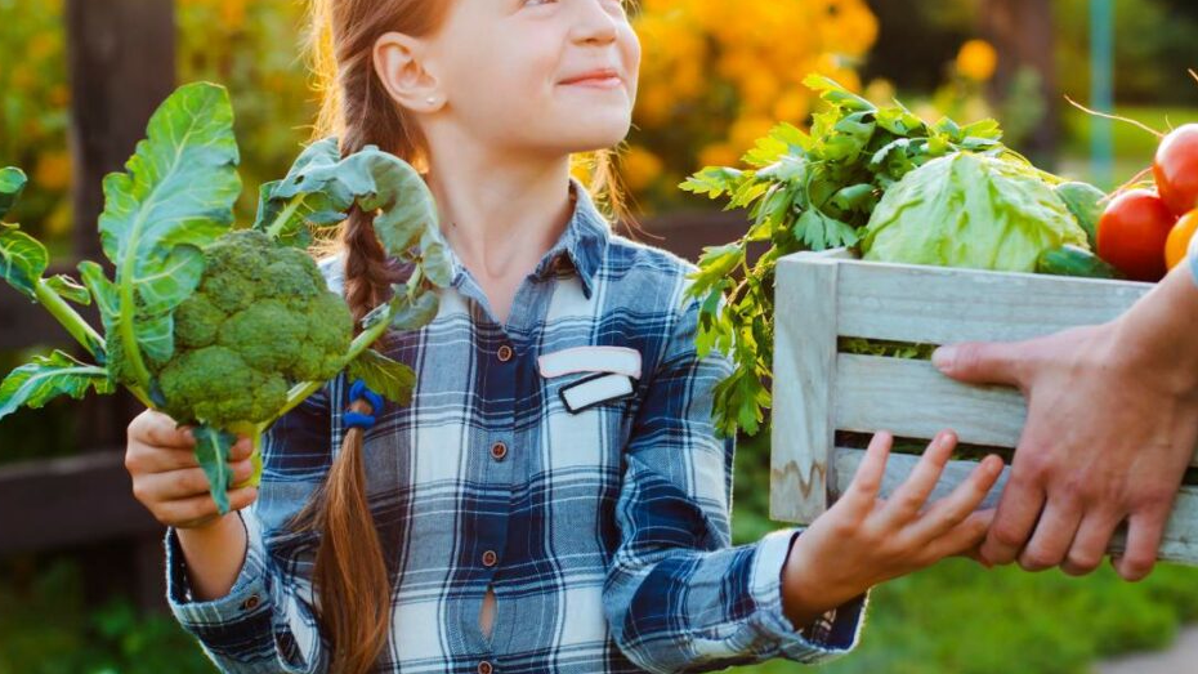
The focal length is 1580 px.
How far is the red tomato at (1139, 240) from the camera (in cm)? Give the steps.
Endpoints: (1134, 188), (1134, 280)
Physical size ≈ 10.0 cm
Size in pixels = 280 − 188 = 92 px
Distance from the camera = focal length × physical size / size in pixels = 1580 × 10.0 / 92 = 171.7 cm
